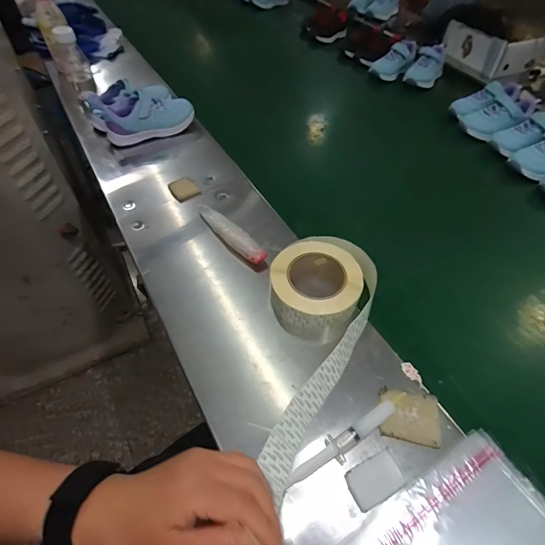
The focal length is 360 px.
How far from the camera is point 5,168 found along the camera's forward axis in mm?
770

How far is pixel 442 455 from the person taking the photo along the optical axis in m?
0.374

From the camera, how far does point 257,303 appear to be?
1.686 ft

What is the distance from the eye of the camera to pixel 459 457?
369 mm

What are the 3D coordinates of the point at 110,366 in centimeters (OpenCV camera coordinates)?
(-53.1, 30.9, 122.2)

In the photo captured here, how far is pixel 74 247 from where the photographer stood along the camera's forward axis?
977 millimetres

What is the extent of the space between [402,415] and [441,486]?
0.243 feet

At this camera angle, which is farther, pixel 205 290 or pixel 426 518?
pixel 205 290

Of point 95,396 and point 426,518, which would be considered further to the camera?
point 95,396

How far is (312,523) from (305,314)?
0.215 meters

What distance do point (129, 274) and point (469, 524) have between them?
1.430m

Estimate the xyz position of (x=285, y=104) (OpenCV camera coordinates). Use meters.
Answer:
(0.049, -0.598, 1.269)

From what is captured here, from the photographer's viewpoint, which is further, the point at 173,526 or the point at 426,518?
the point at 426,518

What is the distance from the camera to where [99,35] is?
1.123m

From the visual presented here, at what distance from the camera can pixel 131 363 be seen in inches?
48.85

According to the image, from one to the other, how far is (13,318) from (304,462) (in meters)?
0.998

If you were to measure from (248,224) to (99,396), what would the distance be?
0.845 metres

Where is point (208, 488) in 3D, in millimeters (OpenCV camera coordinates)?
(-43, 144, 245)

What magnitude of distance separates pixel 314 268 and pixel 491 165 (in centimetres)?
49.3

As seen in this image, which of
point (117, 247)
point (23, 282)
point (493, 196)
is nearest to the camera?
point (493, 196)

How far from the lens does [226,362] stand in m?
0.445

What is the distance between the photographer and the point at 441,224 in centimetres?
76.2

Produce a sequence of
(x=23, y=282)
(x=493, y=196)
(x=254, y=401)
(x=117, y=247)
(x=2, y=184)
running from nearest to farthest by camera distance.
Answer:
(x=254, y=401) → (x=493, y=196) → (x=2, y=184) → (x=23, y=282) → (x=117, y=247)
